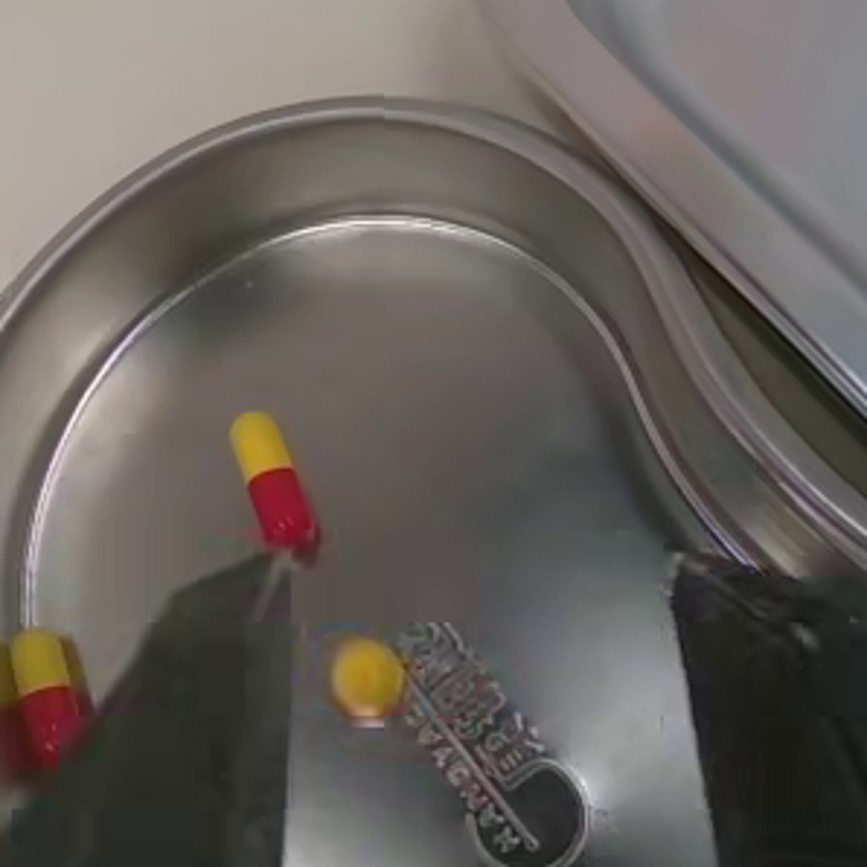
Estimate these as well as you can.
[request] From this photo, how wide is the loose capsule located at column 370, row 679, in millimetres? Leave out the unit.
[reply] 11
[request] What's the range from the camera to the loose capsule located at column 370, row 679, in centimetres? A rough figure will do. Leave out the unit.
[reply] 16
